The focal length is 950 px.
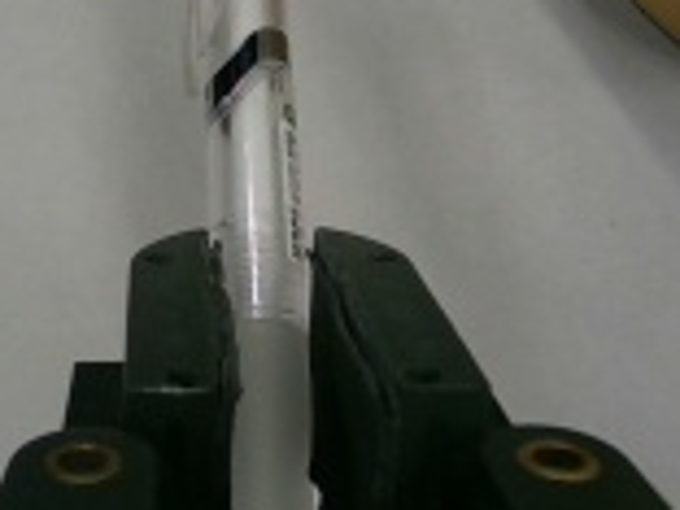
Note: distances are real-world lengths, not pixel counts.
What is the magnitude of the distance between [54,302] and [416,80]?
0.082m

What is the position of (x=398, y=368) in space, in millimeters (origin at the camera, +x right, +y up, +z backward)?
(4, -9, -79)

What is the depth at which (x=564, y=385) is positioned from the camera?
169 millimetres

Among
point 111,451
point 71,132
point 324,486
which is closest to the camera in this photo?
point 111,451

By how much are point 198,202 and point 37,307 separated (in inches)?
1.40

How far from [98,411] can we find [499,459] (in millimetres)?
33

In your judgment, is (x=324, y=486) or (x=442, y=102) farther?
(x=442, y=102)

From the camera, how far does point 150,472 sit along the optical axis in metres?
0.068

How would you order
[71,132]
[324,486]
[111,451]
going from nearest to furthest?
[111,451], [324,486], [71,132]

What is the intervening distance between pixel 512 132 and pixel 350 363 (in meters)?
0.111

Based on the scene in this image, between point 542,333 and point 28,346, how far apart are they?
0.090 m

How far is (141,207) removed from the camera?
174 mm

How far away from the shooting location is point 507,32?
196 mm

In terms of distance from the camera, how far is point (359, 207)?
7.03 inches

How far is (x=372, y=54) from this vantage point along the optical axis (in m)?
0.191

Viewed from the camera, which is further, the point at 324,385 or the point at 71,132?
the point at 71,132

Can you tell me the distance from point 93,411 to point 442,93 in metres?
0.125

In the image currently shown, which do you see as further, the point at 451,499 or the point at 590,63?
the point at 590,63

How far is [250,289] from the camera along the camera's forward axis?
0.096 meters

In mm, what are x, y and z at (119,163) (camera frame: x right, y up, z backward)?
(-42, 18, -177)

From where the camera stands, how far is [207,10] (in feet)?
0.397

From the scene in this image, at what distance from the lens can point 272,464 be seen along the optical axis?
0.090 m

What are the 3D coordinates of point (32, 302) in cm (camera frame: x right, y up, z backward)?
(-5.6, -0.9, -16.5)
